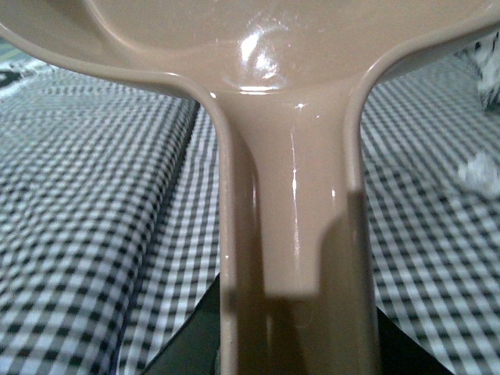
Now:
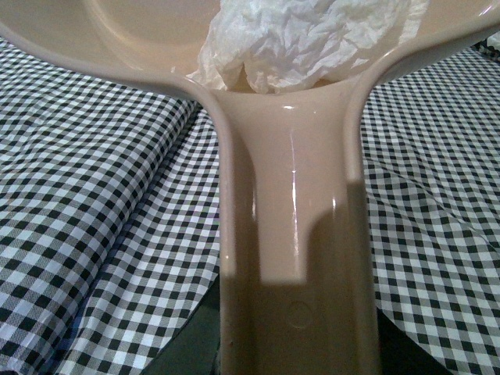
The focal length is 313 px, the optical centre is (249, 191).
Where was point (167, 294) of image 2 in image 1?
hidden
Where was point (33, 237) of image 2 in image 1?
[54, 296]
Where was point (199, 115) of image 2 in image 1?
[186, 152]
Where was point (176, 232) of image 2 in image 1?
[190, 266]
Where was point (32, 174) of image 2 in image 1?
[39, 237]
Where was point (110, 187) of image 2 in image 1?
[119, 234]
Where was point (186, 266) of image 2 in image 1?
hidden
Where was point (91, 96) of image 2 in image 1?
[81, 153]
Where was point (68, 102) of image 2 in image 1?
[59, 163]
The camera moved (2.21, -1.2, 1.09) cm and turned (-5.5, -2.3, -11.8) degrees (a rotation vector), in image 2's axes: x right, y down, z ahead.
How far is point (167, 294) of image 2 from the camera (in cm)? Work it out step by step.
In image 1: hidden, so can't triangulate
Depth ~ 35.7 cm
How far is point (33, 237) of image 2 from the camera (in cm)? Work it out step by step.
In image 1: (54, 296)
Lens distortion: small
With the camera's turn undone = (54, 296) rotated by (5.5, 2.3, 11.8) degrees = (61, 223)
Disparity in x = 61 - 33 = 28 px
Pixels from centre = 61 - 249 = -188 px
Depth = (focal length * move right - pixels from centre * move ahead) / disparity = (313 * 2.21 - (-188) * 1.09) / 28 = (691.73 - (-204.92)) / 28 = 896.65 / 28 = 32.0 cm
